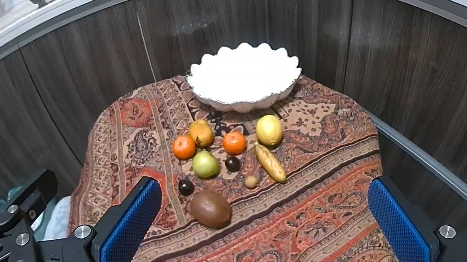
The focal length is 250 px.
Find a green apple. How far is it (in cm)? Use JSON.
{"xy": [205, 164], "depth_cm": 42.5}
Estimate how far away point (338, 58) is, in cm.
65.9
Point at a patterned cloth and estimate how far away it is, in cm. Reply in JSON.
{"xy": [301, 223], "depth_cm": 35.2}
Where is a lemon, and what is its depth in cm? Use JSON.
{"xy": [269, 130], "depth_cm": 47.9}
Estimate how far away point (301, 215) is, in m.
0.364
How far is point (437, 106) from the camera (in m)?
0.438
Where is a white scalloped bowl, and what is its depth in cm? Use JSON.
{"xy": [244, 78], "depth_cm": 69.7}
